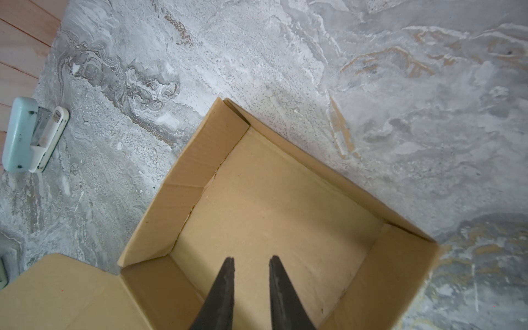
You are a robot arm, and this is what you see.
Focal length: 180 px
Estimate the straight-line distance from the gripper tips to the box at (250, 201). A rough figure will do. Answer in a sentence.

The box at (250, 201) sits 8 cm from the gripper's fingertips.

